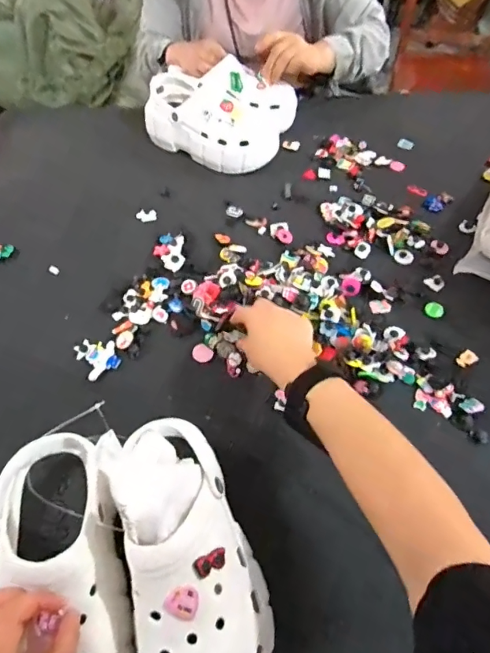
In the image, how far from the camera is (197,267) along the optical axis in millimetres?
678

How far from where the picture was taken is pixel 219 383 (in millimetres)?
570

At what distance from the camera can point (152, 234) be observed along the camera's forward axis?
0.72 metres

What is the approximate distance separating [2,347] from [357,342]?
46.1cm

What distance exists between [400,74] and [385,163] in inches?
54.63

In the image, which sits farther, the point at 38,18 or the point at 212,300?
the point at 38,18

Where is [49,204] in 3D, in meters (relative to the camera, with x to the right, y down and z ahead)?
(-0.321, -0.200, 0.749)

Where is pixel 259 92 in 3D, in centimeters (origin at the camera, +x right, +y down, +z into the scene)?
(2.7, -43.0, 83.8)

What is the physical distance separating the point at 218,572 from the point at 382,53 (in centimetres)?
97.1

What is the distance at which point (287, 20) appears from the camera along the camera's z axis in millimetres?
997

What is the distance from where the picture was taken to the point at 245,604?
0.37 m

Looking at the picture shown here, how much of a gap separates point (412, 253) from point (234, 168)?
33.7 centimetres

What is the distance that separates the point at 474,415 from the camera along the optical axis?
52.8 cm

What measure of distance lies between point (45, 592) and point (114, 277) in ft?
1.38

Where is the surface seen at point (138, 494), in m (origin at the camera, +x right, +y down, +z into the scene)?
(-0.084, 0.133, 0.362)

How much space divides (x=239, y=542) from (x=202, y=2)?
1031mm

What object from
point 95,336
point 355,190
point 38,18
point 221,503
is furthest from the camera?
point 38,18

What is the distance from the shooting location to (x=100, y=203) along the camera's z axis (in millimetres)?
765

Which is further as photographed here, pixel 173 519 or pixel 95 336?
pixel 95 336

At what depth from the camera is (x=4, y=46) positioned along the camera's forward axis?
1831 millimetres

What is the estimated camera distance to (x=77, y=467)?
17.66 inches

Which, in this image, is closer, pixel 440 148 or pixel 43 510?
pixel 43 510

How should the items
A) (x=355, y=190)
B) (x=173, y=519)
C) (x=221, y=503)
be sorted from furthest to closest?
1. (x=355, y=190)
2. (x=221, y=503)
3. (x=173, y=519)
